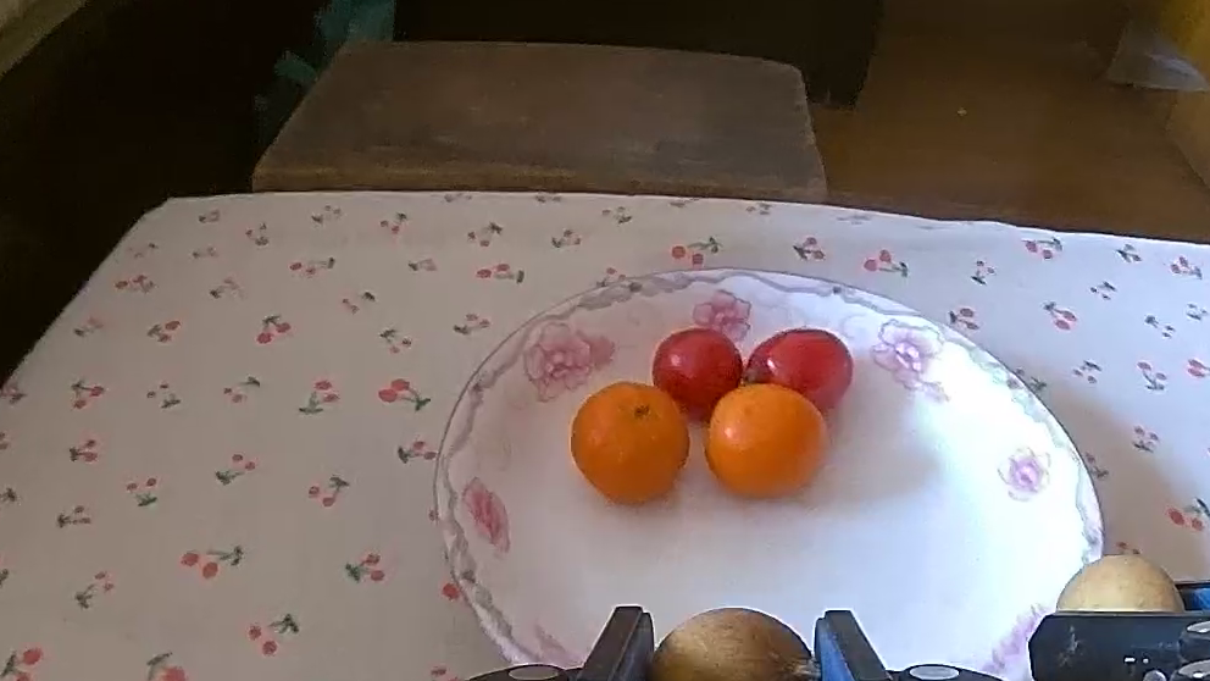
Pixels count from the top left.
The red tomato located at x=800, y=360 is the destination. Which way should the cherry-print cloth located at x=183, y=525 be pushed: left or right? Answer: right
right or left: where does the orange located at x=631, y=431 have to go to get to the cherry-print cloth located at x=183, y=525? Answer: left
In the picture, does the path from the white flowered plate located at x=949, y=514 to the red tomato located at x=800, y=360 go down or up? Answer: up
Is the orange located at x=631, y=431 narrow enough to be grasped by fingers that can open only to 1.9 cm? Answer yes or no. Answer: no
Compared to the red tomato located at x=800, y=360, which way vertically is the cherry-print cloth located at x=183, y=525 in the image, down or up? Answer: down
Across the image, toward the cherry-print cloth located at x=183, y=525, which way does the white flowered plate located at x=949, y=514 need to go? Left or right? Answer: left
